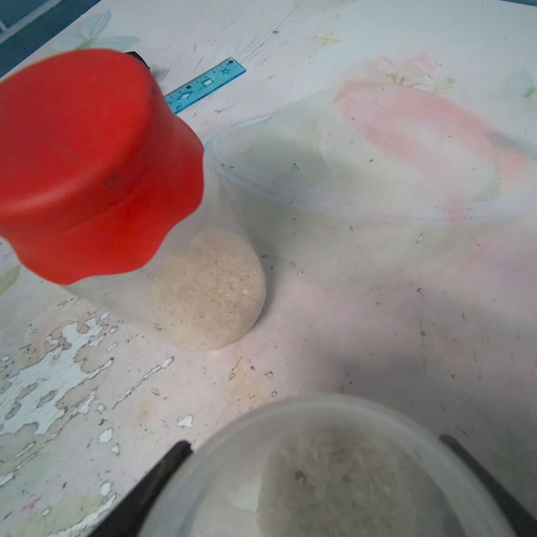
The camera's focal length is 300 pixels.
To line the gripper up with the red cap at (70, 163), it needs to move six centimetres left.
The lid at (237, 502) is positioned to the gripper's left.
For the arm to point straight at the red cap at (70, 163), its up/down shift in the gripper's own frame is eight centimetres up.
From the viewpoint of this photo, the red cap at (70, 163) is eight centimetres away.
